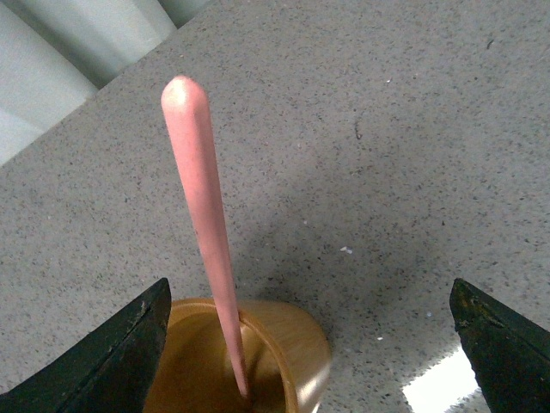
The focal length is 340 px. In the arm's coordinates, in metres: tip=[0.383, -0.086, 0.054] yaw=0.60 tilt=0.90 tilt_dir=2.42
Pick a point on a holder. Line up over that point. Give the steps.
Holder: at (284, 353)
Spot straight below the gripper: (347, 313)
Offset right in the image: about -0.014 m
Offset up in the image: about -0.020 m
Image right, in the arm's axes = (cos(yaw), sin(yaw)) = (cos(0.60), sin(0.60)) = (0.825, 0.565)
Image up, in the arm's axes = (-sin(yaw), cos(yaw)) = (-0.565, 0.825)
Move = offset right * image right + offset up * image up = -0.014 * (0.825, 0.565) + (-0.020) * (-0.565, 0.825) = (0.000, -0.024) m
Target = tip + move = (0.383, -0.086) + (0.000, -0.024) = (0.383, -0.110) m
Distance to move = sqrt(0.000^2 + (-0.024)^2) = 0.024 m
Lined up to begin with (within 0.02 m)? 0.024 >= 0.02, so no
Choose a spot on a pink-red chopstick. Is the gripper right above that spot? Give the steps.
Pink-red chopstick: at (204, 209)
Spot straight below the gripper: (347, 313)
Offset right in the image: about -0.013 m
Offset up in the image: about 0.013 m
Image right, in the arm's axes = (cos(yaw), sin(yaw)) = (cos(0.60), sin(0.60)) = (0.825, 0.565)
Image up, in the arm's axes = (-sin(yaw), cos(yaw)) = (-0.565, 0.825)
Move = offset right * image right + offset up * image up = -0.013 * (0.825, 0.565) + 0.013 * (-0.565, 0.825) = (-0.018, 0.003) m
Target = tip + move = (0.383, -0.086) + (-0.018, 0.003) = (0.365, -0.083) m
Distance to move = sqrt((-0.018)^2 + 0.003^2) = 0.018 m
Lined up (within 0.02 m)? 0.018 < 0.02, so yes
